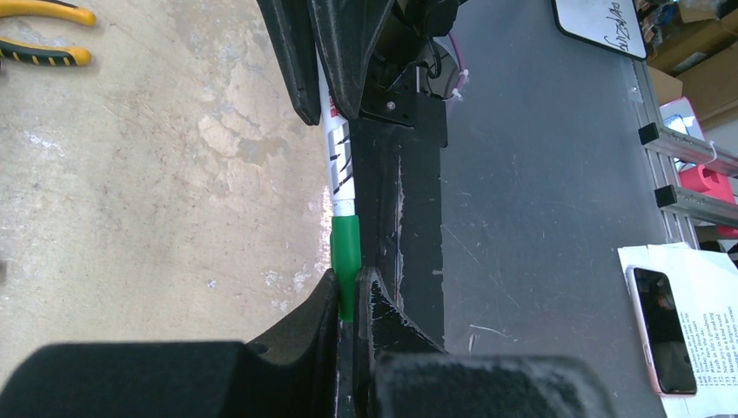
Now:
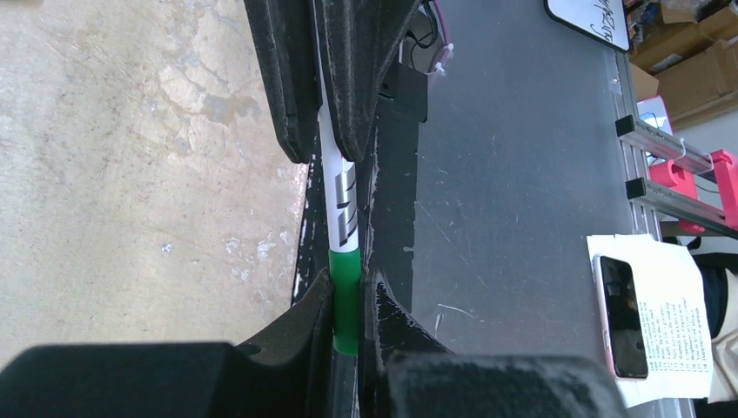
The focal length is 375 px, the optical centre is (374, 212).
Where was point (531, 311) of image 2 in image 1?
[565, 328]
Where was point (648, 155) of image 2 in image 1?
[677, 161]
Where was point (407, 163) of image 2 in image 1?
[431, 188]
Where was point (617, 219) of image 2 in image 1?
[649, 229]
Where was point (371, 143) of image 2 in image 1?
[395, 171]
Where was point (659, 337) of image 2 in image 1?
[705, 350]
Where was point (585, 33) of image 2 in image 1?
[599, 45]
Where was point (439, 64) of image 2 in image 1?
[455, 90]
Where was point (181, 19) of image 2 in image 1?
[215, 72]
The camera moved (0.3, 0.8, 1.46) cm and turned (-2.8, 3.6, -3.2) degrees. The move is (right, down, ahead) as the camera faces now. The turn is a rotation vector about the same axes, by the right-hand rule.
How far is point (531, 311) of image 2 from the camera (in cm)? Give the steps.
In image 1: (565, 328)
Lens distortion: small
Corrected for the turn = (565, 328) rotated by (2.8, -3.6, 3.2) degrees = (528, 315)
Disparity in y = 315 − 311 = 4 px, too small to triangulate
Estimated depth ≈ 42.2 cm
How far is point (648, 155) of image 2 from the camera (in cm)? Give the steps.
In image 1: (677, 161)
Lens distortion: small
Corrected for the turn = (677, 161) rotated by (2.8, -3.6, 3.2) degrees = (644, 161)
Disparity in y = 161 − 155 = 6 px, too small to triangulate
Estimated depth ≈ 67.0 cm
